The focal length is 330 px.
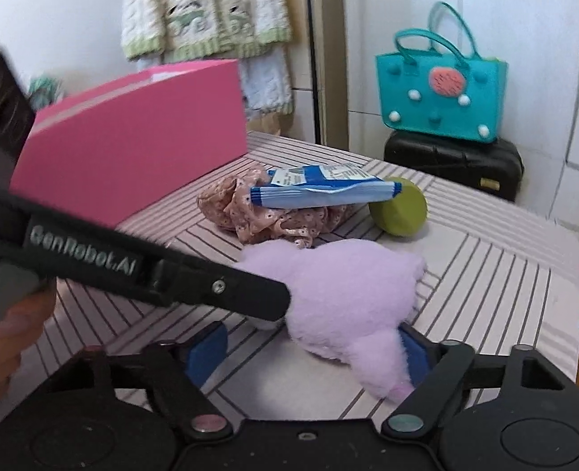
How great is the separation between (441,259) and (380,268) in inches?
3.24

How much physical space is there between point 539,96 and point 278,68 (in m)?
0.906

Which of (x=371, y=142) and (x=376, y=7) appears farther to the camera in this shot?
(x=371, y=142)

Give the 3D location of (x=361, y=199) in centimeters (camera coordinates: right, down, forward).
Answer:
(4.2, -2.2, 19.3)

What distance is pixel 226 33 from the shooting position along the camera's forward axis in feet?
3.041

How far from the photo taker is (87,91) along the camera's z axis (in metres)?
0.365

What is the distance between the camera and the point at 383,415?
127mm

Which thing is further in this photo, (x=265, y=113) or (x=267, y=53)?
(x=265, y=113)

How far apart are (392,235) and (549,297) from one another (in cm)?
12.2

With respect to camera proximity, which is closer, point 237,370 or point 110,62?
point 237,370

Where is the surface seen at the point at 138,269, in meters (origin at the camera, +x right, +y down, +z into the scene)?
(-0.045, 0.010, 0.092)

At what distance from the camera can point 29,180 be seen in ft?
0.646

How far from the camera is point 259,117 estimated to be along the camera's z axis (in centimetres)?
118.4

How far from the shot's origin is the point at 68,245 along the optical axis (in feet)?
0.259

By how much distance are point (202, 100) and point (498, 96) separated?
0.653 metres

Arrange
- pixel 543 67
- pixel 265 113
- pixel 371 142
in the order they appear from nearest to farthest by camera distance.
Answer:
pixel 543 67 → pixel 371 142 → pixel 265 113

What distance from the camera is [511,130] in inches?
29.27

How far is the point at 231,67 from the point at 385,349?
0.309 metres

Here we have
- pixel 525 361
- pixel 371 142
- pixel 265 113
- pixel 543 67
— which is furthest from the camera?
pixel 265 113

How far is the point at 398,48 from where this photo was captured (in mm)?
622

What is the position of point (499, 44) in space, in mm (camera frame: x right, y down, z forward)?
(536, -509, 639)

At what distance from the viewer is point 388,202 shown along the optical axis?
20.6 centimetres

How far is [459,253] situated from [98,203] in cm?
28.9
